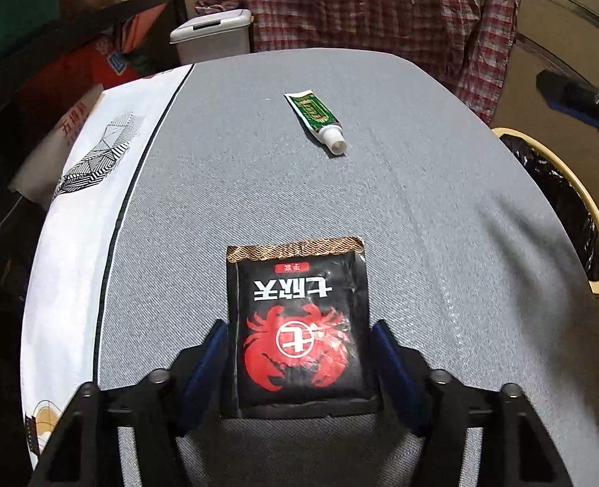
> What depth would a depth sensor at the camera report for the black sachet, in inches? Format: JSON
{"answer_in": 4.3}
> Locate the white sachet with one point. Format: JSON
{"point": null}
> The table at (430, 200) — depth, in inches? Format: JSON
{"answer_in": 6.6}
